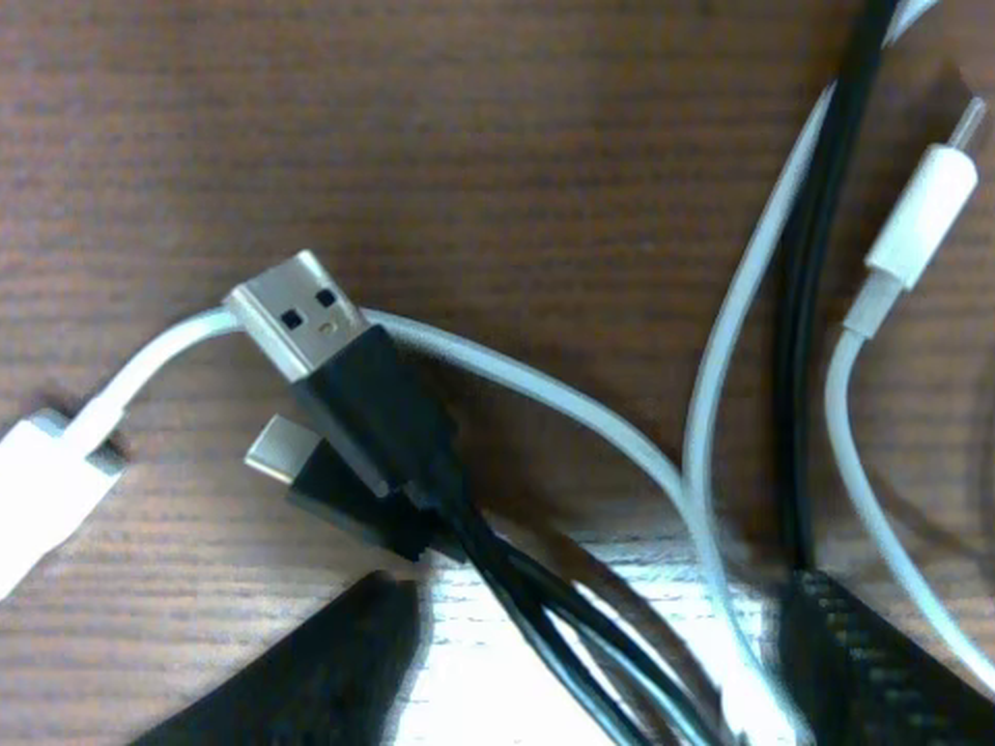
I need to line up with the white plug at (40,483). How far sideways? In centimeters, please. left 7.8
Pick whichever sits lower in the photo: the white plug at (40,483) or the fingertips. the fingertips
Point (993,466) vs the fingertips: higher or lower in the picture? higher
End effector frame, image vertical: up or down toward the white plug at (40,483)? up
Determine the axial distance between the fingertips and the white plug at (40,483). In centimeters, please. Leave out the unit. 0.7
